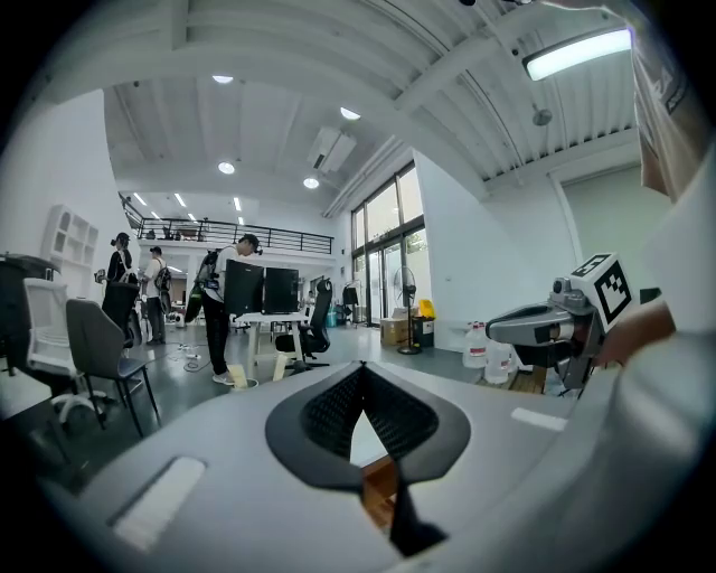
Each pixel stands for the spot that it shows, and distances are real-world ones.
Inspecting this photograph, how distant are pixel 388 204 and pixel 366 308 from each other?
2935mm

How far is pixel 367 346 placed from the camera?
109.80 inches

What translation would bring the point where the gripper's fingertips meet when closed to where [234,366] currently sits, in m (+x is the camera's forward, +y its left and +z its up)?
(0.272, 0.369, -0.178)

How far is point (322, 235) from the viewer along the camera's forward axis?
605.1 centimetres

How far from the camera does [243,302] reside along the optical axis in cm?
122.6

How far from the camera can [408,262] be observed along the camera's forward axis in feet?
11.904

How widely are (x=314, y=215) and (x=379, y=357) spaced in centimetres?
557.6

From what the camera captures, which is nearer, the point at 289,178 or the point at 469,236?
the point at 469,236

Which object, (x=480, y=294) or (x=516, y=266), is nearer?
(x=516, y=266)

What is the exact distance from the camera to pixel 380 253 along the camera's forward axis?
4392 mm

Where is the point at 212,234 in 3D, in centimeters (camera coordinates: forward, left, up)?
(425.0, 482.7, 162.3)

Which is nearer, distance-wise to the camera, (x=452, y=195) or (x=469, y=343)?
(x=469, y=343)

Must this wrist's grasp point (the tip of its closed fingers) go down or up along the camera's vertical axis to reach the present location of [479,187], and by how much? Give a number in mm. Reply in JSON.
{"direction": "up", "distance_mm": 1350}

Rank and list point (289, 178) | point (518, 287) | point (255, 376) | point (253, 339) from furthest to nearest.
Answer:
point (289, 178)
point (518, 287)
point (255, 376)
point (253, 339)

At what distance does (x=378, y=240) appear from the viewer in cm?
439.5

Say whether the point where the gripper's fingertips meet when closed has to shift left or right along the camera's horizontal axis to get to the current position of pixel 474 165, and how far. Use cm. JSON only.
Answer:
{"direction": "right", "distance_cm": 142.4}

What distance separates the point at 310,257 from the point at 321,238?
0.952 m

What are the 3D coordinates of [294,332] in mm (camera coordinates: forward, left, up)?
(1233, 523, -376)

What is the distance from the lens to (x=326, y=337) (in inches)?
63.60

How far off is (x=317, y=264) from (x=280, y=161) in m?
3.506

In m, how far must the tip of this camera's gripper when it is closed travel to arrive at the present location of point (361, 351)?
2.609

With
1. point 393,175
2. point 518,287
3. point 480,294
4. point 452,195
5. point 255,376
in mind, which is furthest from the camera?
point 393,175

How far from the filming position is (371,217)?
4830 mm

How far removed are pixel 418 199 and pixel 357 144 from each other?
2.354m

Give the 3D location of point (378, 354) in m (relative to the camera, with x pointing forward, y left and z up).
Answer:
(2.393, -0.249, -1.036)

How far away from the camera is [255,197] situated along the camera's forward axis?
185.56 inches

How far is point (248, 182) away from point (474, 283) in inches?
261.72
